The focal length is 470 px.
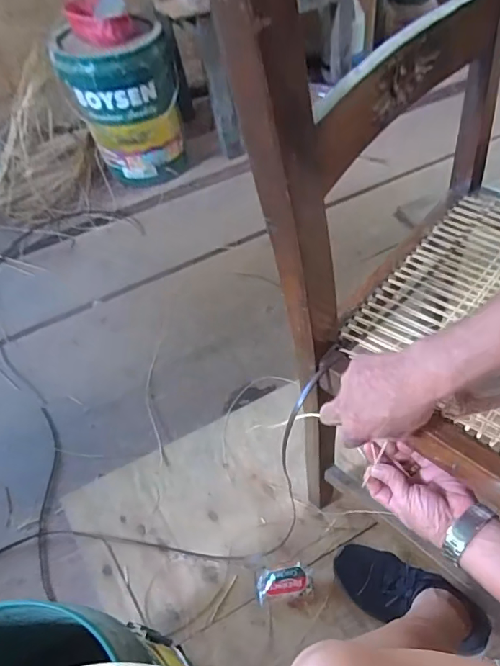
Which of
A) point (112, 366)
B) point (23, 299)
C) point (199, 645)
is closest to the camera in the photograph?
point (199, 645)

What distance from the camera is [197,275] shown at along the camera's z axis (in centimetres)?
135.7

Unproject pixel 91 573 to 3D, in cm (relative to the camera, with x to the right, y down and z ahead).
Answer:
(-28.7, 44.3, 82.6)

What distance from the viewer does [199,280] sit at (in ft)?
4.419

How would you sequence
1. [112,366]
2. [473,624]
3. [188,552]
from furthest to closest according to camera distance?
1. [112,366]
2. [188,552]
3. [473,624]

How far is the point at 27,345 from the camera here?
131.5 cm

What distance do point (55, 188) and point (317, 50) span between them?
3.674ft

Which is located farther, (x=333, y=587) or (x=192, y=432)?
(x=192, y=432)

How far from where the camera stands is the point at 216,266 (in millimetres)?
1378

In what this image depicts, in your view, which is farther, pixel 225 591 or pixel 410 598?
pixel 225 591

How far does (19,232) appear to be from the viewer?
1617 mm

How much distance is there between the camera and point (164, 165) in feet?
5.482

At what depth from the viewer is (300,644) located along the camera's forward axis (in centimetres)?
67.7

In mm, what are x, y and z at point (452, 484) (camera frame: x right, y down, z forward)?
(217, 163, 458)

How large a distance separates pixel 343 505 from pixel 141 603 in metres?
0.405

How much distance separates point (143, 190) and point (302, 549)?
1219mm

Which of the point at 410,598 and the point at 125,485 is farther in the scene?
the point at 125,485

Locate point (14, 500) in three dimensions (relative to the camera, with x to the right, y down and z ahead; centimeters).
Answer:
(-47.1, 35.6, 99.0)

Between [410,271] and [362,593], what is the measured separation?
51.3cm

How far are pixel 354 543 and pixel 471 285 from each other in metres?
0.488

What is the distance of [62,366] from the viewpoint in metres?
1.244

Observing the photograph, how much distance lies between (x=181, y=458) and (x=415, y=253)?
609 mm

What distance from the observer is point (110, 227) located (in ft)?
5.143
